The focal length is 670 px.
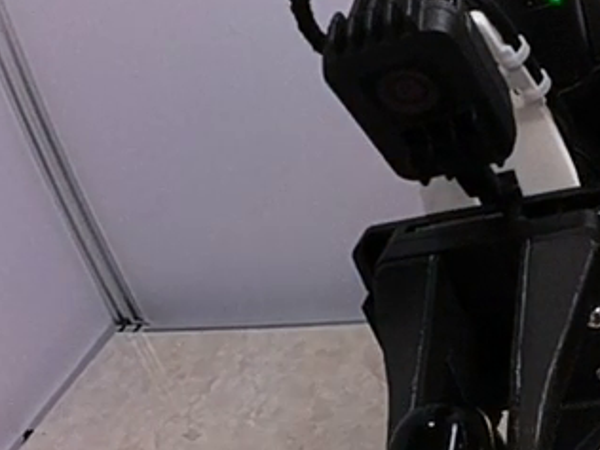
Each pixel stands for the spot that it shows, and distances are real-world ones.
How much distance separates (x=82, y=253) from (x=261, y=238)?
278 millimetres

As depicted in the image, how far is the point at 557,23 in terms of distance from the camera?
0.770ft

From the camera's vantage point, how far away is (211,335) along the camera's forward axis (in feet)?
2.69

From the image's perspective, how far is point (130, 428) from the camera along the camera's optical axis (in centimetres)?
70.1

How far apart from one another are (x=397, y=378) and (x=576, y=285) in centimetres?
5.1

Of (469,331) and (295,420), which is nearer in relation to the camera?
(469,331)

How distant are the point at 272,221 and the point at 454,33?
0.68 m

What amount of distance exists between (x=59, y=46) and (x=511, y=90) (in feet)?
2.43

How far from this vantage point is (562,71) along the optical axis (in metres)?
0.24

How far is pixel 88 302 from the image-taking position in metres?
0.92

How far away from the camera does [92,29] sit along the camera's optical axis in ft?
2.52

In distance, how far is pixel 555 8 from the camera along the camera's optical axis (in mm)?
233

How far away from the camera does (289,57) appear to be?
0.70 metres

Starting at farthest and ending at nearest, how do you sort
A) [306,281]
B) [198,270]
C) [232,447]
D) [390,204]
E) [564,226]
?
1. [198,270]
2. [306,281]
3. [390,204]
4. [232,447]
5. [564,226]

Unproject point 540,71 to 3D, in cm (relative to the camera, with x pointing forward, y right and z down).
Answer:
(17.6, 6.7, -4.3)

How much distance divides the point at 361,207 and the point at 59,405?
0.45 m

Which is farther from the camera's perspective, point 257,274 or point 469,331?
point 257,274

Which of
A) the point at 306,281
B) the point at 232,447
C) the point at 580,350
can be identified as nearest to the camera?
the point at 580,350

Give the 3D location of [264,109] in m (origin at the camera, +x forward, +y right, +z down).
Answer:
(0.742, -0.040, -0.129)

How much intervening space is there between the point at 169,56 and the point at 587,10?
1.922 feet

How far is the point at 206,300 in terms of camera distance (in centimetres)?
92.0

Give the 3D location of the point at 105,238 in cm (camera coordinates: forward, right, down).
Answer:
(93.2, -27.8, 1.9)

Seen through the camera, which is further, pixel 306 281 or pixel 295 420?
pixel 306 281
